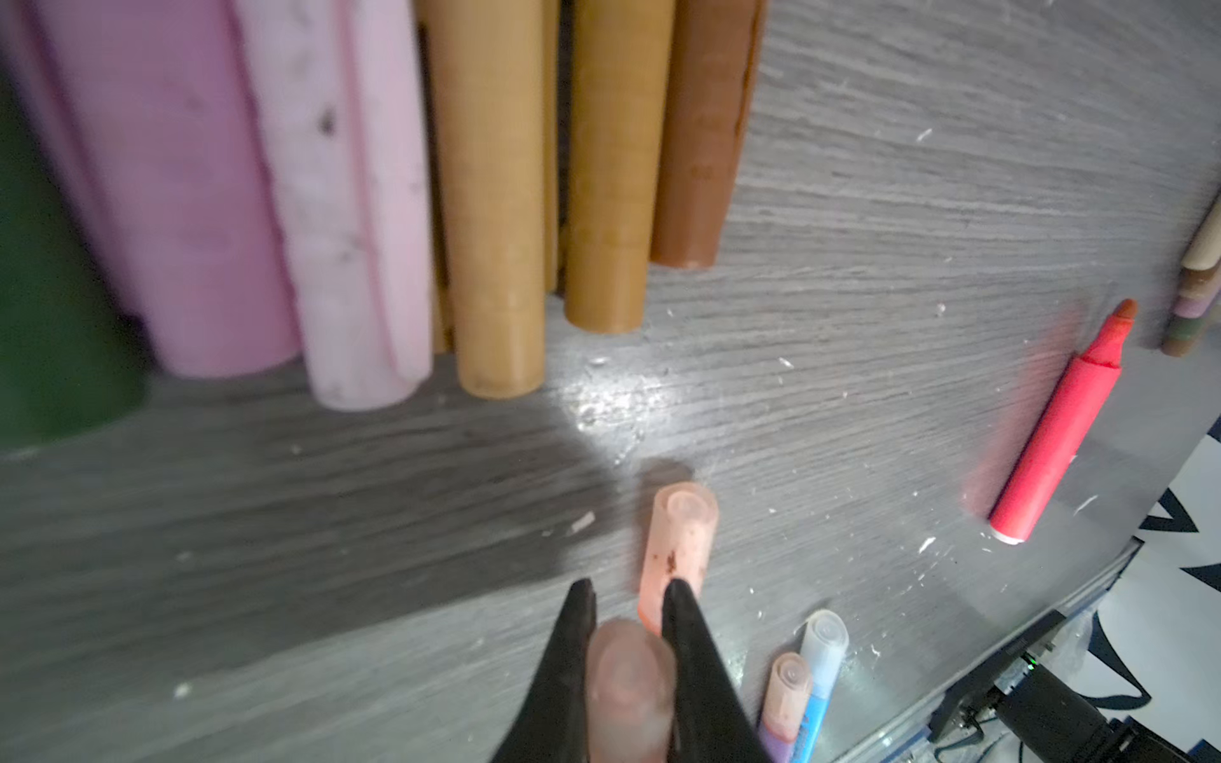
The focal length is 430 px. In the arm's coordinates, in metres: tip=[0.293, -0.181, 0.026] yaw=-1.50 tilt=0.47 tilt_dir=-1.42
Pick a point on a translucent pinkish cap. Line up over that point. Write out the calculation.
Translucent pinkish cap: pixel (628, 680)
Spot straight below the gripper: (598, 565)
Error right in the image ≈ -0.009 m (as if seen from straight overhead; perspective puts the point's pixel right of the landing spot)
Error up in the image ≈ 0.013 m (as if seen from straight overhead; perspective puts the point's pixel below the landing spot)
Image right, in the arm's axes = (cos(yaw), sin(yaw)) = (cos(-1.50), sin(-1.50)) = (0.071, -0.997)
Image up, in the arm's axes = (-sin(yaw), cos(yaw)) = (0.997, 0.071)
Move = error right * image right + error up * image up = -0.009 * (0.071, -0.997) + 0.013 * (0.997, 0.071) = (0.012, 0.010) m
Goal = tip + move = (0.293, -0.181) + (0.012, 0.010) = (0.305, -0.171) m
Distance to move = sqrt(0.012^2 + 0.010^2) = 0.016 m
Lined up before the move (within 0.02 m)? 0.016 < 0.02, so yes
